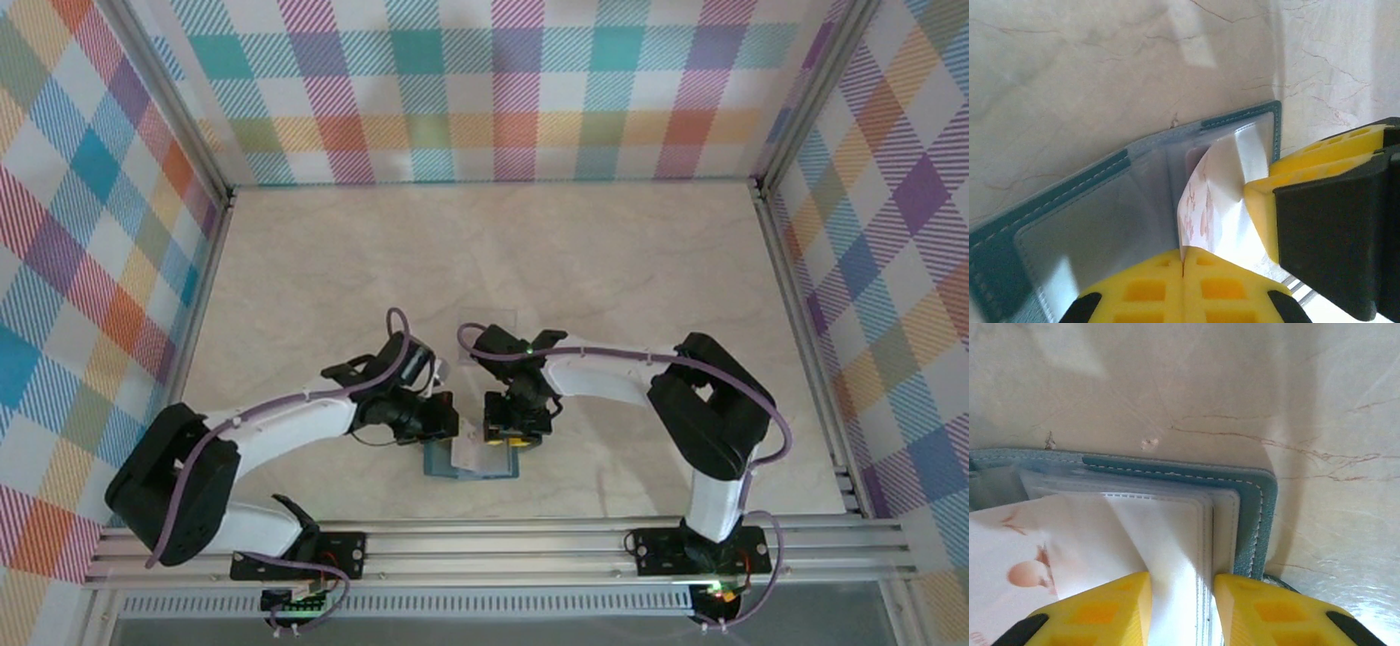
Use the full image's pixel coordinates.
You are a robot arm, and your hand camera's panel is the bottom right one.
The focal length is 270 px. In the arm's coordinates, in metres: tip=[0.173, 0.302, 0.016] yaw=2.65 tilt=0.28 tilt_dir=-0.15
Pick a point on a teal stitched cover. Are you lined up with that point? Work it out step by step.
Teal stitched cover: at (1260, 511)
Spot straight below the gripper: (1185, 585)
Error right in the image ≈ 0.021 m
Error up in the image ≈ 0.034 m
Image right, in the arm's axes = (cos(yaw), sin(yaw)) = (cos(2.65), sin(2.65)) = (-0.882, 0.472)
Image up, in the arm's axes = (-sin(yaw), cos(yaw)) = (-0.472, -0.882)
Move = error right × image right + error up × image up = 0.021 × (-0.882, 0.472) + 0.034 × (-0.472, -0.882) = (-0.035, -0.020) m
New position = tip + move = (0.173, 0.302) + (-0.035, -0.020) = (0.138, 0.282) m
Distance to move = √((-0.035)² + (-0.020)²) = 0.040 m
Lined up (within 0.02 m)? 0.040 ≥ 0.02, so no
